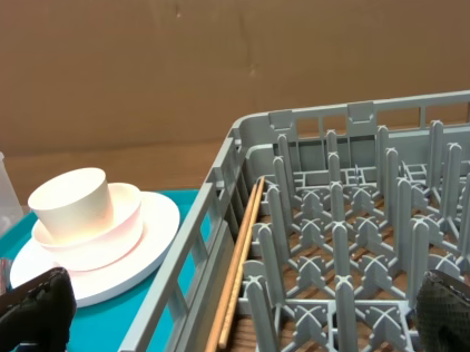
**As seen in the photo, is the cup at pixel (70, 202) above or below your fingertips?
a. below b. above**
b. above

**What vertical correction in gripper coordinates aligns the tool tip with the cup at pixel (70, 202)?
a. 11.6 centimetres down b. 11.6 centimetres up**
a. 11.6 centimetres down

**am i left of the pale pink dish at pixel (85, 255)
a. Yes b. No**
b. No

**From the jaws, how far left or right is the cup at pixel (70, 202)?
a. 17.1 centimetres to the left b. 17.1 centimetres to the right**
a. 17.1 centimetres to the left

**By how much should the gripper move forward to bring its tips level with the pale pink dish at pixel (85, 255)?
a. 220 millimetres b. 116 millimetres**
a. 220 millimetres

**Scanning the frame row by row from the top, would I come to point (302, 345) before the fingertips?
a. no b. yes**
a. no

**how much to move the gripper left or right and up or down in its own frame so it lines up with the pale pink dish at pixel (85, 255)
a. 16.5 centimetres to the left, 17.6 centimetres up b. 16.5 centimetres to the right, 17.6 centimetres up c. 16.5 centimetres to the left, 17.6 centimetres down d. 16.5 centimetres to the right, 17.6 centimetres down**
c. 16.5 centimetres to the left, 17.6 centimetres down

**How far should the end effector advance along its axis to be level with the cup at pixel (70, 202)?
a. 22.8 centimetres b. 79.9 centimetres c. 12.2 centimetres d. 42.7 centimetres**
a. 22.8 centimetres

